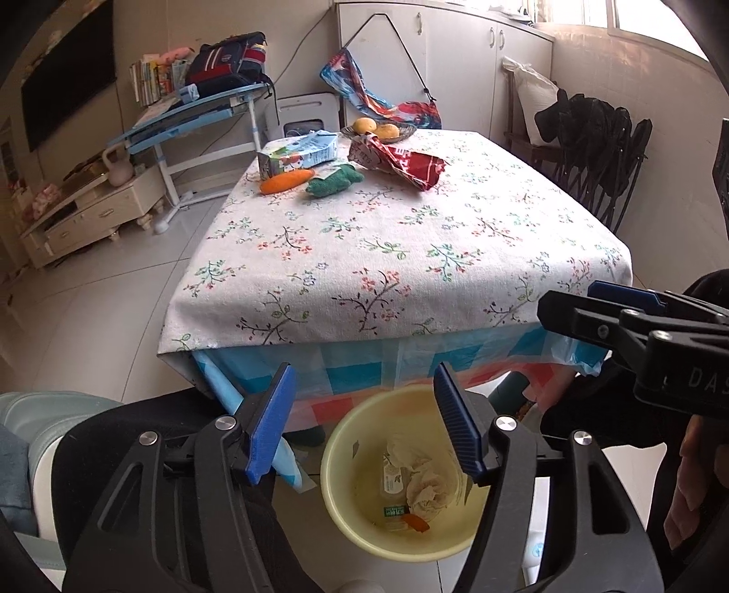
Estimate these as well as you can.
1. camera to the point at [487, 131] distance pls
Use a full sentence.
The point at [487, 131] appears at a camera distance of 125.5 cm.
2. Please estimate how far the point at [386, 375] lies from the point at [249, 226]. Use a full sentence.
A string stretched from the point at [386, 375] to the point at [249, 226] would measure 21.5 cm.
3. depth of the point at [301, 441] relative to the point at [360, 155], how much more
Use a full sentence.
Along the depth axis, the point at [301, 441] lies beyond the point at [360, 155] by 12.7 cm.
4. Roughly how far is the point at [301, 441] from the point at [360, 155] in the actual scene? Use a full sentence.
The vector from the point at [301, 441] to the point at [360, 155] has a length of 50.4 cm.
